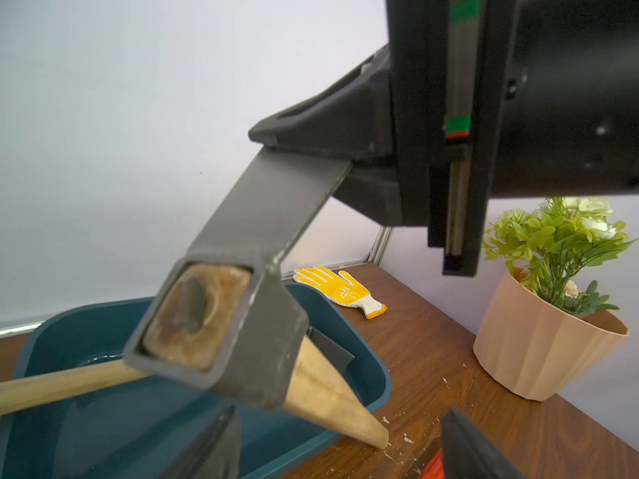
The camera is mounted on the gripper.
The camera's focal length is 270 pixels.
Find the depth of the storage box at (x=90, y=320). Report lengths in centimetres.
31.6
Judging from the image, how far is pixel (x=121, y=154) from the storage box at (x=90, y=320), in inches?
7.6
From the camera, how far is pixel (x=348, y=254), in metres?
0.773
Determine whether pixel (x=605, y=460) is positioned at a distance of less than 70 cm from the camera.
yes
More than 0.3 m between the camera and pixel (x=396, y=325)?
yes
